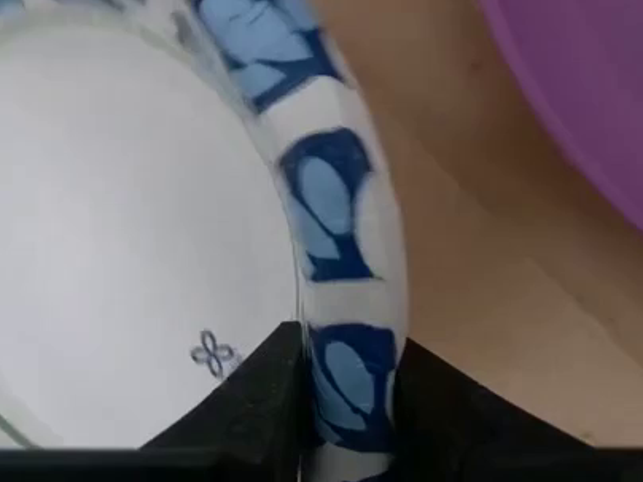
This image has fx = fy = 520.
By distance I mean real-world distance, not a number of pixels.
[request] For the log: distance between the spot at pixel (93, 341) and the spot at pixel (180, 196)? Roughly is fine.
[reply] roughly 5 centimeters
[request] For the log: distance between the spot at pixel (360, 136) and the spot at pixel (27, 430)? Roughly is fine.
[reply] roughly 15 centimeters
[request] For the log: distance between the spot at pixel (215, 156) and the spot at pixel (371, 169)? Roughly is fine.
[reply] roughly 6 centimeters
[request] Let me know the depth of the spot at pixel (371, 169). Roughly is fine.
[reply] roughly 8 centimeters
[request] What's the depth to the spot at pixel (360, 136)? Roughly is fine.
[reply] roughly 8 centimeters
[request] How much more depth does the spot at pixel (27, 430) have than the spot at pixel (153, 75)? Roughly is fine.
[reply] roughly 3 centimeters
